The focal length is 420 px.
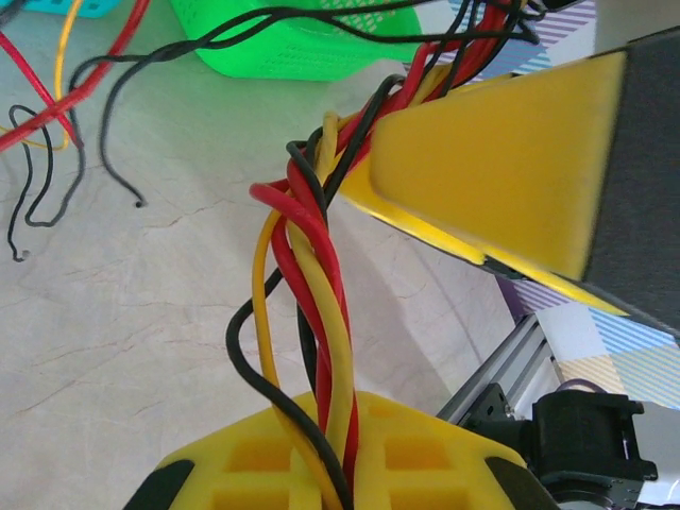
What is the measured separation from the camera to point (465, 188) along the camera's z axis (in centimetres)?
6.8

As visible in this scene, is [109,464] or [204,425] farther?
[204,425]

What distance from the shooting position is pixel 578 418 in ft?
1.087

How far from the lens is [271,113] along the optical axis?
0.382 m

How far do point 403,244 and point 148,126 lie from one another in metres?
0.280

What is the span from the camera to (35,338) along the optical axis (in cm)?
20.6

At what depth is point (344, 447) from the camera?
0.062 m

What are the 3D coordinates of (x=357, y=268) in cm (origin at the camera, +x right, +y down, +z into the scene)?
(2.2, 1.1, 39.5)

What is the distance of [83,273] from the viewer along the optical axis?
0.230 metres

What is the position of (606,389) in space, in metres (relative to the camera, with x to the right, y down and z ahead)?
(0.409, 0.200, 0.621)

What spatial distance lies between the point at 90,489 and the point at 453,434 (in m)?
0.209

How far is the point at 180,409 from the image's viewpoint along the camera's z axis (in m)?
0.242

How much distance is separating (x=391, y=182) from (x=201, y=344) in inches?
8.83

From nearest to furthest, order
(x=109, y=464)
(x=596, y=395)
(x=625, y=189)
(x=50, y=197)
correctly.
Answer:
(x=625, y=189), (x=109, y=464), (x=50, y=197), (x=596, y=395)

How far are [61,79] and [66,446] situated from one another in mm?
213

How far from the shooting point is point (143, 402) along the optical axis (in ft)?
0.756

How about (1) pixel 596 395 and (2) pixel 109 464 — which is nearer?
(2) pixel 109 464
